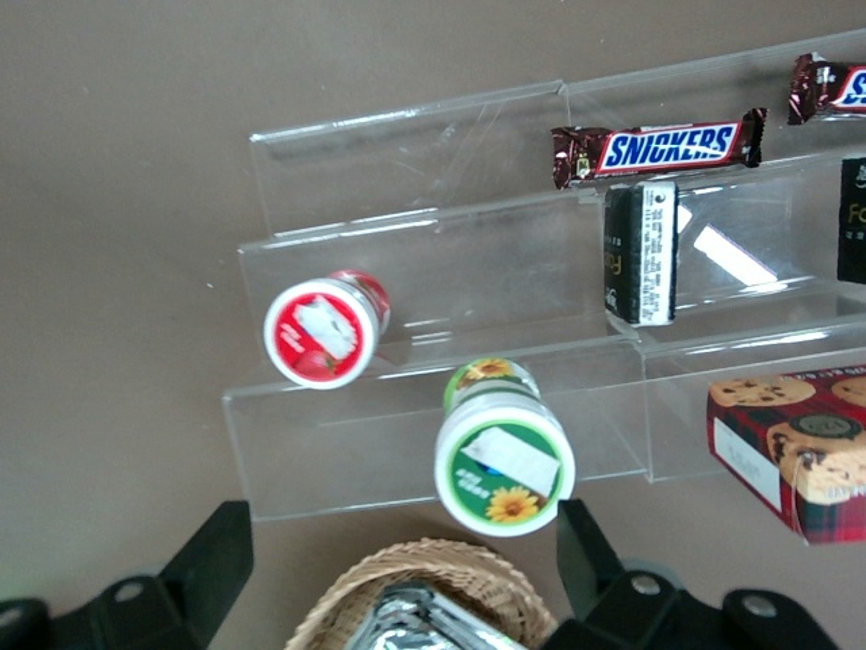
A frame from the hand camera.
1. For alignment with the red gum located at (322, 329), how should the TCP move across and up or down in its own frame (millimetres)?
left 48 mm / up 38 mm
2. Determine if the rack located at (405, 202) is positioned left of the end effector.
yes
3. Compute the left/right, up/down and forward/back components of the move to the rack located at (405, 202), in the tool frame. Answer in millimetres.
left 18 mm / up 116 mm / forward 273 mm
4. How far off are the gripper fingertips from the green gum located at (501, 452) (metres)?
about 0.058 m
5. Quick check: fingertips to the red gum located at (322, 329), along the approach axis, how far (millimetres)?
about 108 mm
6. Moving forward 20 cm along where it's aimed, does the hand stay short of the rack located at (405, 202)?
yes
